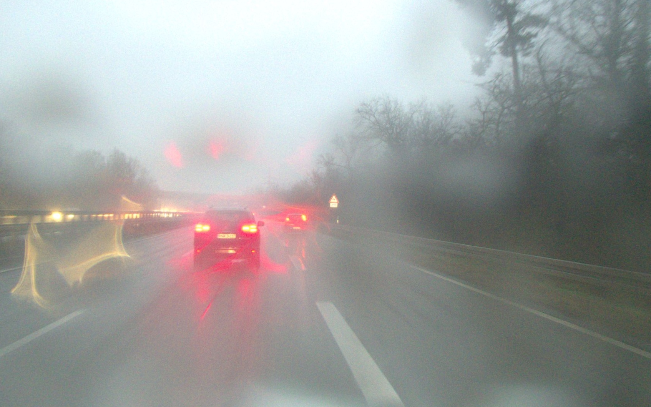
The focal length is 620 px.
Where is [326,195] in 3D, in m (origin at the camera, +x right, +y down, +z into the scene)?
(0.07, -0.61, 50.57)

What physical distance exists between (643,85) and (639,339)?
19.1 m

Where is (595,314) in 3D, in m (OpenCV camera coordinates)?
(4.36, 1.70, 10.08)

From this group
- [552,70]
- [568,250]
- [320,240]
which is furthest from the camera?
[320,240]

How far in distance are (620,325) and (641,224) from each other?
734 inches

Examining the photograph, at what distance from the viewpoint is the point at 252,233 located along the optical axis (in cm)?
1583

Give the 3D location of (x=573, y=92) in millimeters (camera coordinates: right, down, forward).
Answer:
(10285, -4402, 25903)

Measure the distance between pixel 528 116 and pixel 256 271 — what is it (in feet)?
50.1

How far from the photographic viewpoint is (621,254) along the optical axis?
25.3 meters

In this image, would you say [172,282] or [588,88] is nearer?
[172,282]

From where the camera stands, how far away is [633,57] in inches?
958

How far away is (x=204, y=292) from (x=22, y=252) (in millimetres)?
7102

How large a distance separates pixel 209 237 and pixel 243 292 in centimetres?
158

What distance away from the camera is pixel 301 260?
50175 millimetres

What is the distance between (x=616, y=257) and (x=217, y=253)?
17.6 meters

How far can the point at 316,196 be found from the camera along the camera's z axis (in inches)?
1992

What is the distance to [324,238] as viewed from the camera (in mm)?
50570

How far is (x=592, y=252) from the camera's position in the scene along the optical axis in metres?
30.2

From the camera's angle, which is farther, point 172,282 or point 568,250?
point 568,250

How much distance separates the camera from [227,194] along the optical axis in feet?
51.2

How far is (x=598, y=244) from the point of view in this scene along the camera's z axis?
25.0 meters

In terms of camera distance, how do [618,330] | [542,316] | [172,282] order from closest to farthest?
[618,330]
[542,316]
[172,282]

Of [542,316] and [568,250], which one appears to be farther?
[568,250]
